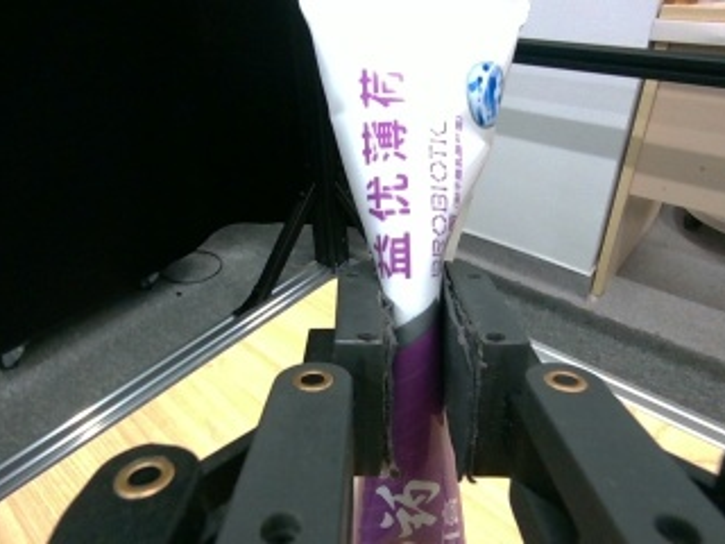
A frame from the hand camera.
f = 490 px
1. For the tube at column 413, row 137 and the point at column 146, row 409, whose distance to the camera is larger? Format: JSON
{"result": "point at column 146, row 409"}
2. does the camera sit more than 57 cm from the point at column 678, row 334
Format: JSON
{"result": true}
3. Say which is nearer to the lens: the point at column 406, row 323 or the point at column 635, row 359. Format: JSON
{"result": "point at column 406, row 323"}
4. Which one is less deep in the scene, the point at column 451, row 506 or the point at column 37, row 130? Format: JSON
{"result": "point at column 451, row 506"}
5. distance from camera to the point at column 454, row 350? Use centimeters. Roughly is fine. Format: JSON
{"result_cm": 9}
